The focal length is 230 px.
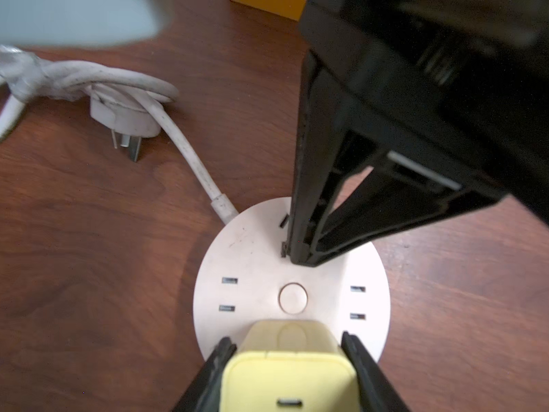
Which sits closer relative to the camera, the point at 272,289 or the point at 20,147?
the point at 272,289

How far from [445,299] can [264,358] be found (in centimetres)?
13.4

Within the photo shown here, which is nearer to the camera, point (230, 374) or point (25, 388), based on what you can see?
point (230, 374)

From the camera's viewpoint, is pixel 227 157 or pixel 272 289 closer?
pixel 272 289

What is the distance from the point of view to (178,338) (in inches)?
5.50

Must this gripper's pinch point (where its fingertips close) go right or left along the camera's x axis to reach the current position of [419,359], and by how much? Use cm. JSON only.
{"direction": "right", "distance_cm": 8.3}

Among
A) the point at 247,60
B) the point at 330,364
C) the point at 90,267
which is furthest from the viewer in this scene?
the point at 247,60

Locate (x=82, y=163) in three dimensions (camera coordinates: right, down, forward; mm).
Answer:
(-123, -26, 160)

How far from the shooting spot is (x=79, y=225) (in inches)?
6.01

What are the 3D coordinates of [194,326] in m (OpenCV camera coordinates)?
(-0.044, 0.063, 0.131)

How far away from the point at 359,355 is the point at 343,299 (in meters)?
0.058

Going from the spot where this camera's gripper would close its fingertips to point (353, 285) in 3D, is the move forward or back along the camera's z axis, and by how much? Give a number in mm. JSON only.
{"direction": "forward", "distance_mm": 37}

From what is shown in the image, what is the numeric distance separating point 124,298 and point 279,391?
118 mm

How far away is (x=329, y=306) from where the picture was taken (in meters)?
0.129

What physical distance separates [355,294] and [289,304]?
3.9 cm

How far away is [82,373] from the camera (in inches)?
5.43

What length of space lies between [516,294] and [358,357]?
15.0cm

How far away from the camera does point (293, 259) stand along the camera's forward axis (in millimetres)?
118

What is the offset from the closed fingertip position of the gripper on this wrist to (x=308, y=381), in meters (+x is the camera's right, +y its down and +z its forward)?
(0.003, -0.002, -0.025)

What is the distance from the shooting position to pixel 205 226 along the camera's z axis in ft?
0.493

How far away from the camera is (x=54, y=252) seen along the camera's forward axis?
0.150 m

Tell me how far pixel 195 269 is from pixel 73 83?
0.119 metres

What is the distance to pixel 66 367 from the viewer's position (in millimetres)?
139

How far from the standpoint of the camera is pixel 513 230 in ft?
0.483

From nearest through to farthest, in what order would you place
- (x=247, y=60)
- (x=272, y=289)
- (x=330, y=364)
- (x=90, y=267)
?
(x=330, y=364)
(x=272, y=289)
(x=90, y=267)
(x=247, y=60)

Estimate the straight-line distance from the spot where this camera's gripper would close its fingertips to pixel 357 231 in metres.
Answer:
0.050

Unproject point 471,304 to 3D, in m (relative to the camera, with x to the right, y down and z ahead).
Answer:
(0.129, 0.060, 0.140)
